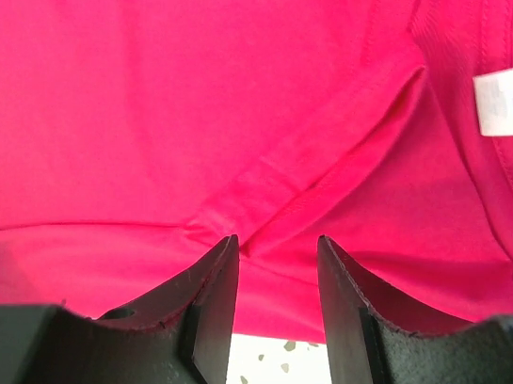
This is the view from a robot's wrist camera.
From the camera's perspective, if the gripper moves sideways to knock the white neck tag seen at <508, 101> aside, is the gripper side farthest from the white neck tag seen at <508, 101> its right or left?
left

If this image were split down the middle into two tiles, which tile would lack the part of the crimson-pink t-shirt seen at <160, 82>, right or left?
right

